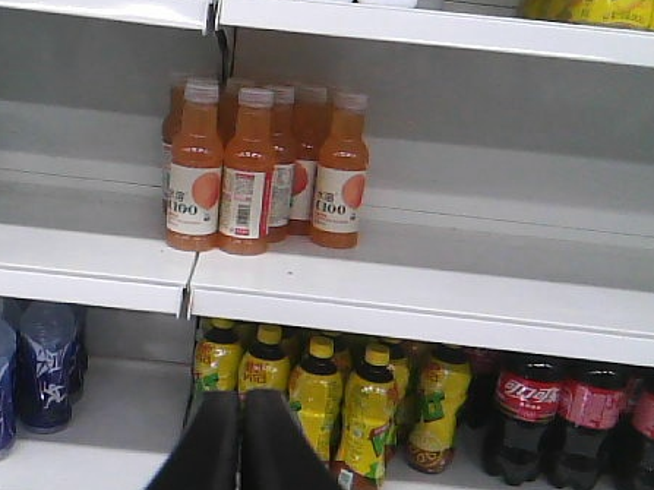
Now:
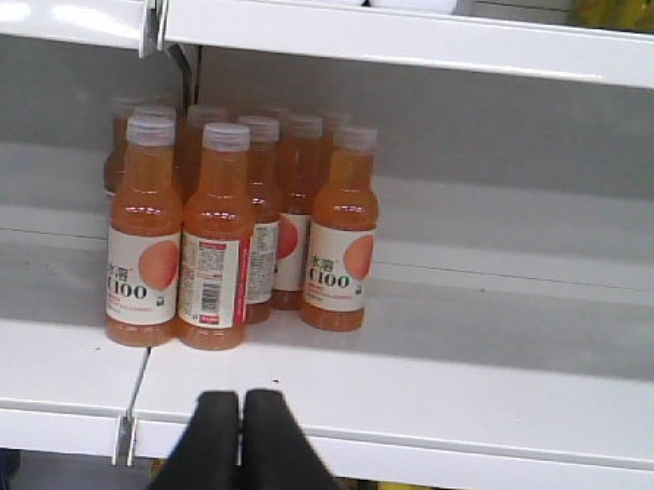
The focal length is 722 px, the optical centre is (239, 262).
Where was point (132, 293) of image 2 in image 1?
[186, 210]
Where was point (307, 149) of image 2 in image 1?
[316, 111]
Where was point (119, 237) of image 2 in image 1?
[177, 169]
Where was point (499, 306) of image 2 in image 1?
[465, 238]
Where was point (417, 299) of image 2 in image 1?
[401, 232]
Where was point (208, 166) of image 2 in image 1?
[243, 118]
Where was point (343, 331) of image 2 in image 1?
[341, 248]
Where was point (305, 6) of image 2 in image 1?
[315, 2]
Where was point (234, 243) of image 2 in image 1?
[261, 174]
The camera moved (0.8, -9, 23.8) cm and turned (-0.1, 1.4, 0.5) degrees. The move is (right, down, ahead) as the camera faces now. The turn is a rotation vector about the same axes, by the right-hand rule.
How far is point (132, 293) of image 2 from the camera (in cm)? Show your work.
In image 1: (186, 210)
Lens distortion: small
Corrected for the turn = (186, 210) rotated by (0.1, -1.4, -0.5) degrees = (168, 209)
Parallax in y = 209 − 293 = -84 px
Pixels from centre = 209 − 262 = -53 px
Depth = (focal length × move down − pixels from centre × move ahead) ÷ parallax = (722 × (-9) − (-53) × 23.8) ÷ (-84) = (-6498 − (-1261.4)) ÷ (-84) = -5236.6 ÷ (-84) = 62.3 cm
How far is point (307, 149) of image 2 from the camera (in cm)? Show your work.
In image 1: (316, 111)
Lens distortion: small
Corrected for the turn = (316, 111) rotated by (0.1, -1.4, -0.5) degrees = (297, 109)
Parallax in y = 109 − 149 = -40 px
Pixels from centre = 109 − 262 = -153 px
Depth = (focal length × move down − pixels from centre × move ahead) ÷ parallax = (722 × (-9) − (-153) × 23.8) ÷ (-40) = (-6498 − (-3641.4)) ÷ (-40) = -2856.6 ÷ (-40) = 71.4 cm
